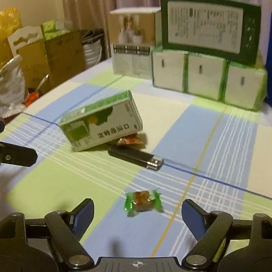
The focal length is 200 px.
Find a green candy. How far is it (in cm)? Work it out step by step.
Position in the image: (143, 202)
Endpoints: (124, 205), (161, 200)
Apparent size = sqrt((161 - 124)**2 + (205 - 200)**2) = 37 px
Real size ~ 4.2 cm
Depth = focal length * real size / apparent size = 200 * 4.2 / 37 = 22.7 cm
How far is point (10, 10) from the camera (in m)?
0.97
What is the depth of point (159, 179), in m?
0.26
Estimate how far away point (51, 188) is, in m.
0.25
